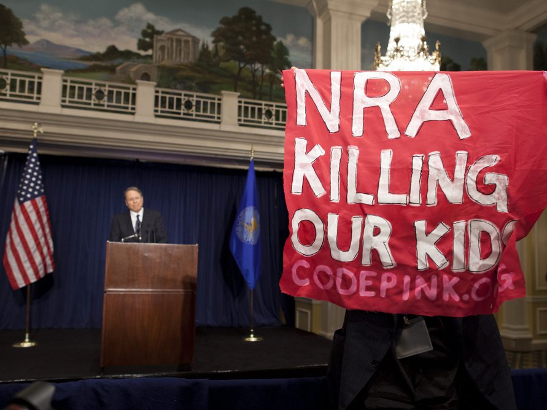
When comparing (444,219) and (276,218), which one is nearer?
(444,219)

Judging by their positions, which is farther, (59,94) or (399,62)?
(59,94)

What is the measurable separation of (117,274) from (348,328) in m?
2.75

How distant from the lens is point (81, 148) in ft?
24.1

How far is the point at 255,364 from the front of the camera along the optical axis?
4.86m

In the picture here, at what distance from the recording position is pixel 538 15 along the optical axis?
8.13 m

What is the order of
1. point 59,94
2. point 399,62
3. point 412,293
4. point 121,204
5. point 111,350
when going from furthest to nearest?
point 121,204 → point 59,94 → point 399,62 → point 111,350 → point 412,293

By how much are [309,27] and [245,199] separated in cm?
340

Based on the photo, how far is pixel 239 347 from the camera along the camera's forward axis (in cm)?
591

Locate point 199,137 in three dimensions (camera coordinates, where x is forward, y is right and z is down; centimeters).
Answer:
(715, -112, -101)

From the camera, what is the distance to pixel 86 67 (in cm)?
727

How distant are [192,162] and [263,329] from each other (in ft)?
9.99

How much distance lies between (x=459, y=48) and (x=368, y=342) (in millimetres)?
8888

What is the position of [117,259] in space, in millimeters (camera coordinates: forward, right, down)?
(3810, -1250, 436)

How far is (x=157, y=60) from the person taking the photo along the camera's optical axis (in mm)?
7584

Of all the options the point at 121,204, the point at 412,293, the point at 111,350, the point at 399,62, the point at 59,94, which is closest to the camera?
the point at 412,293

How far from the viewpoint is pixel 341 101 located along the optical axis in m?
1.65

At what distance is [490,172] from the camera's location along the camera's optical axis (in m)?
1.52

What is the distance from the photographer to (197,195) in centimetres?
826

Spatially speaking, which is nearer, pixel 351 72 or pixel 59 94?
pixel 351 72

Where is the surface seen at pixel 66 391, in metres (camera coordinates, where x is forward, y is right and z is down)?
(1.85, -0.80, 0.72)

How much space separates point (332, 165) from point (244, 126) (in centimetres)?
645

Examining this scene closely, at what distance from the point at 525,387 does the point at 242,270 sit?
16.2 feet
